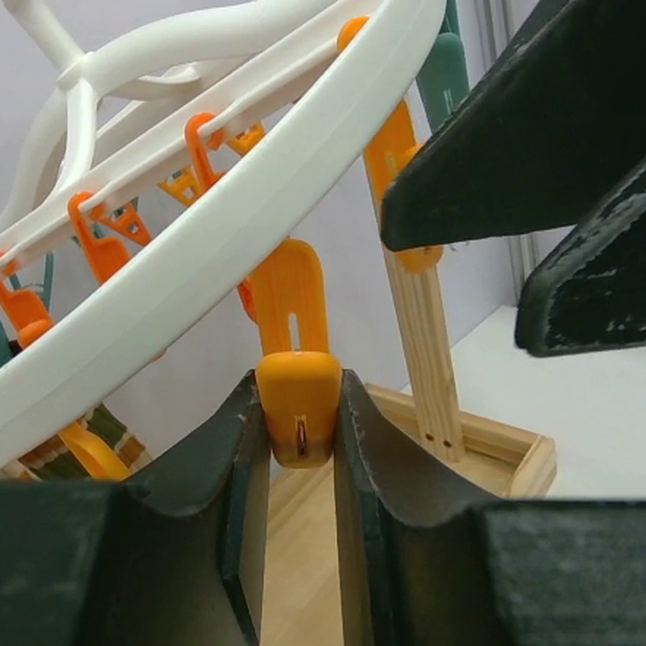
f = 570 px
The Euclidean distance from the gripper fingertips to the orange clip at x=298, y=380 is 0.027 meters.
